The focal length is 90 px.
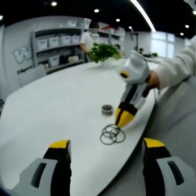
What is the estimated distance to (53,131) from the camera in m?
0.24

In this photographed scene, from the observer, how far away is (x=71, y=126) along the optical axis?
0.857 ft

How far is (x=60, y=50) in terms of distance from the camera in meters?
2.32

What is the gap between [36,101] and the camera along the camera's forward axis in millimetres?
425

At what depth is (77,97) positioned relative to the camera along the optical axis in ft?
1.38

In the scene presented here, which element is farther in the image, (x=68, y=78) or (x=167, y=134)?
(x=68, y=78)

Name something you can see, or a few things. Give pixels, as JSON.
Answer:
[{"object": "tangled black rubber rings", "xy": [112, 135]}]

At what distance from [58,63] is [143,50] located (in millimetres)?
4501

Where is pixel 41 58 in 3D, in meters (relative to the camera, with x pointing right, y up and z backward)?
(-1.695, 1.175, -1.975)

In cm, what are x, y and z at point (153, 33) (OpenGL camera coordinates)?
(300.0, 368.5, -311.4)

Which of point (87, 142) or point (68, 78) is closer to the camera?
point (87, 142)

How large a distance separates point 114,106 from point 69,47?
2985 millimetres

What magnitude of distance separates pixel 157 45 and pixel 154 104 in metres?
5.13

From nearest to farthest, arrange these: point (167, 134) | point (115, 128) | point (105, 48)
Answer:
point (167, 134) → point (115, 128) → point (105, 48)

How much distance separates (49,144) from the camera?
20.0 centimetres

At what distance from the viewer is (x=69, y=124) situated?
0.27 metres

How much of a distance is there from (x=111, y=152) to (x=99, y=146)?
34 millimetres

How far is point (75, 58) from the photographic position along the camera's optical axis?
242.0 centimetres
